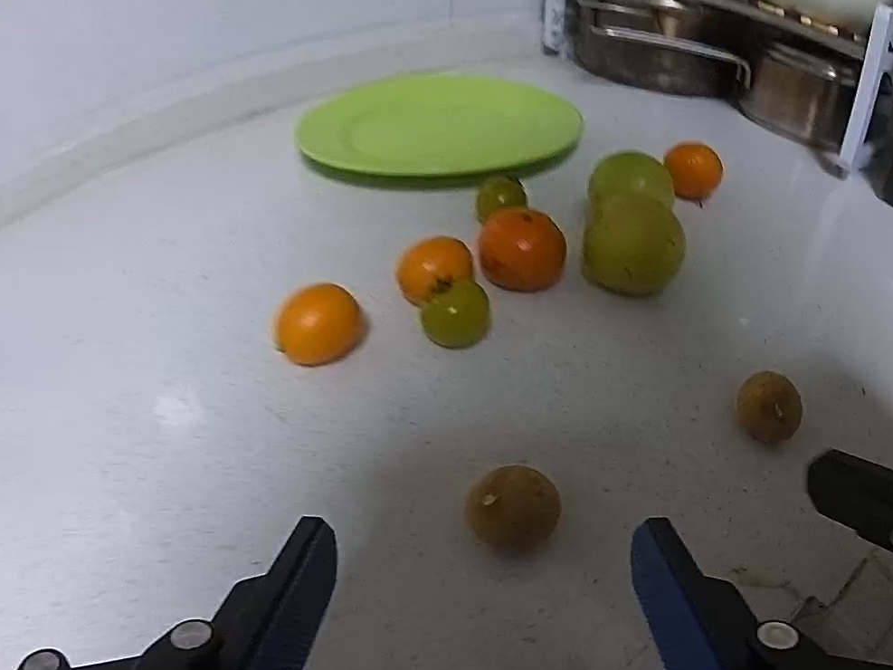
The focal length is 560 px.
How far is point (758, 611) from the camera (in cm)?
15.6
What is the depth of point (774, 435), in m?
0.195
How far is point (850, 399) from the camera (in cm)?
22.1
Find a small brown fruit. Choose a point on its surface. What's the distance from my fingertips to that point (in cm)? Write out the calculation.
Where the fingertips would meet: at (482, 527), depth ≈ 13.1 cm
Small brown fruit: at (513, 507), depth ≈ 16.3 cm
Ahead = object depth - fingertip depth = 16.3 - 13.1 = 3.2 cm
Right of the fingertips ≈ 0.9 cm
Down from the fingertips ≈ 0.2 cm
Distance = √(ahead² + right² + down²) = √(3.2² + 0.9² + 0.2²) = 3.3 cm
